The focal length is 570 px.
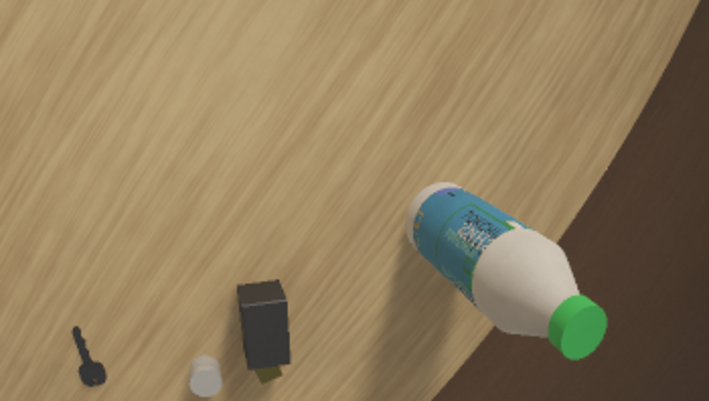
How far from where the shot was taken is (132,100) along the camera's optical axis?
0.355 metres

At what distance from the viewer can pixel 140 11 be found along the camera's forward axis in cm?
34.2

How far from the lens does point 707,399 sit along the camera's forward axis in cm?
166.5

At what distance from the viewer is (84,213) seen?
363 mm

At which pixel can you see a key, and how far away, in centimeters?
(88, 365), 39.0 centimeters

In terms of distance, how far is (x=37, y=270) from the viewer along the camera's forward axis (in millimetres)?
363

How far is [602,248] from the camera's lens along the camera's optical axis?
4.297 feet

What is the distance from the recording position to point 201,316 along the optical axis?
409 millimetres

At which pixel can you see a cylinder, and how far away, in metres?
(205, 375), 0.400 metres

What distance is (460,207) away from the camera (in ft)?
1.255

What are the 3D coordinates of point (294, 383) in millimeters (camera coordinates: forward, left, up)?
(448, 45, -148)

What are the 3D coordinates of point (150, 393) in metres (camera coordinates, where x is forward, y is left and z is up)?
(0.414, 0.157, -0.154)

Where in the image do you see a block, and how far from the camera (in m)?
[264, 325], 0.385 m

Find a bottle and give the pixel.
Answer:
[503,268]
